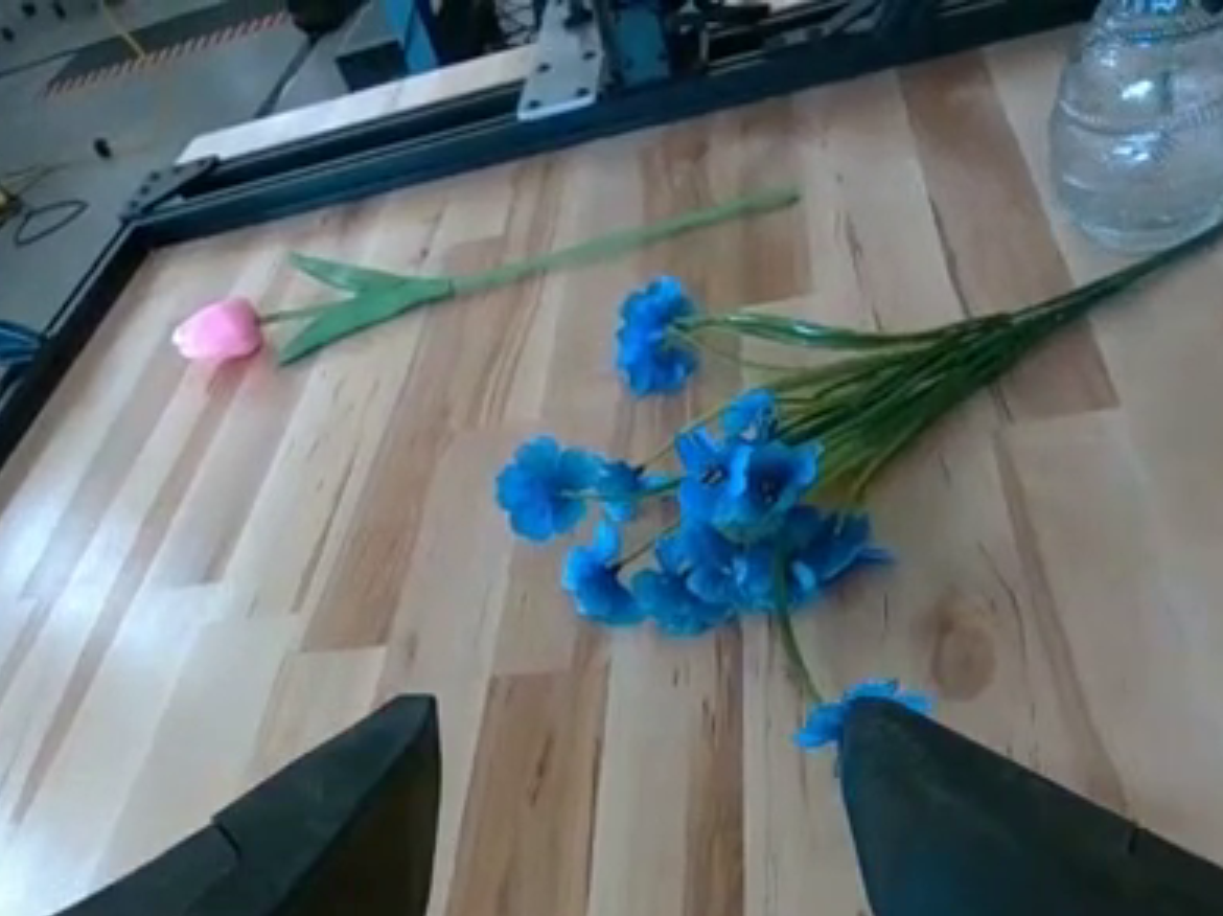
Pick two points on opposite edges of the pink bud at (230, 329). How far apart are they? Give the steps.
Physical size: about 4.3 cm
Endpoints: (180, 329), (258, 329)
Size in pixels = 258 - 180 = 78 px
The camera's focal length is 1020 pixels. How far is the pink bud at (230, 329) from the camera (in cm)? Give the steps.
Distance from the camera = focal length * physical size / size in pixels = 1020 * 4.3 / 78 = 56.2 cm
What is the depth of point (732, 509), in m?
0.322
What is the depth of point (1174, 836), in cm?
25.3
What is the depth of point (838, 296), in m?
0.442
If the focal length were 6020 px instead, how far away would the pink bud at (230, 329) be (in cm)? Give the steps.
Distance from the camera = focal length * physical size / size in pixels = 6020 * 4.3 / 78 = 331.9 cm
